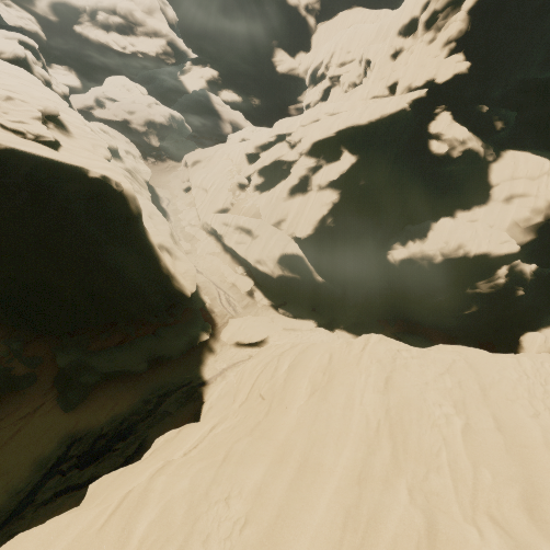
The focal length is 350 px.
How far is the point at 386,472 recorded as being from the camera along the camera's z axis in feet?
29.1

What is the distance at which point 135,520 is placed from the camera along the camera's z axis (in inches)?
313

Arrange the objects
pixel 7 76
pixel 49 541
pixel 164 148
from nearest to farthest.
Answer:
pixel 49 541
pixel 7 76
pixel 164 148

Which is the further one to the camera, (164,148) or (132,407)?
(164,148)

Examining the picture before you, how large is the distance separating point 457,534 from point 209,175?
4010cm

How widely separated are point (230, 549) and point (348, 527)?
8.35 feet

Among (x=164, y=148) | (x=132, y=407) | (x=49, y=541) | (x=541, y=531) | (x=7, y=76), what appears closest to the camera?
(x=541, y=531)

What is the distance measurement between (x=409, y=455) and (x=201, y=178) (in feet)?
125

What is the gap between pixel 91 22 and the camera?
223 feet

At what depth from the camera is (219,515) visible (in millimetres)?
8043

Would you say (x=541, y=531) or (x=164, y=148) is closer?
(x=541, y=531)

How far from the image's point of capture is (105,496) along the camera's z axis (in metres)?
9.99

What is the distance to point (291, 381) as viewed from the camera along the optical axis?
15.5 metres

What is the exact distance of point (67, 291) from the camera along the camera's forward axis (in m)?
17.8

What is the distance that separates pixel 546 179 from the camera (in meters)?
29.1

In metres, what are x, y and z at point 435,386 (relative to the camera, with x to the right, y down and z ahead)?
(5.15, 3.56, 11.52)

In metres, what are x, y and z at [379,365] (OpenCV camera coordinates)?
(3.64, 3.14, 12.45)

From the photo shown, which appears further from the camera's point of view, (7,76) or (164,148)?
(164,148)

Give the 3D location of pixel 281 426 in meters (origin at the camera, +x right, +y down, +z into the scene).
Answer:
(0.18, 4.99, 11.66)

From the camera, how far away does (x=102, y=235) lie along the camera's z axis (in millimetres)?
19102

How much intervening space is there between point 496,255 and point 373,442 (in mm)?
24358

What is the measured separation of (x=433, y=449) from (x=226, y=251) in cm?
2878

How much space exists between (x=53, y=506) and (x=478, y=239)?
3182cm
